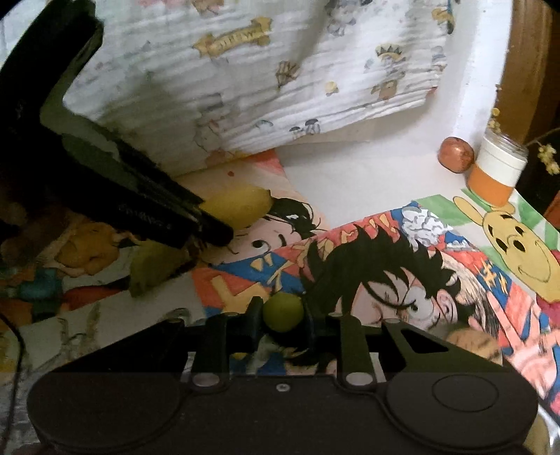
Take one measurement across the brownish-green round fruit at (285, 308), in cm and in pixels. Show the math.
True span ~ 2.3 cm
Edges: (268, 326), (298, 296)
Apparent span = sqrt((298 - 268)**2 + (326 - 296)**2) = 42 px
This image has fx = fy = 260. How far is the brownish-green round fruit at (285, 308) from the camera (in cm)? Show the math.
Distance = focal length * true span / apparent span = 260 * 2.3 / 42 = 14.2 cm
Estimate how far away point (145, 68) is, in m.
0.161
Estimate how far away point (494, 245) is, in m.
0.250
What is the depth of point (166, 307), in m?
0.171
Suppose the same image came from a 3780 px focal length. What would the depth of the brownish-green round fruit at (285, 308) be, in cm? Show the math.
Distance = focal length * true span / apparent span = 3780 * 2.3 / 42 = 207.0 cm
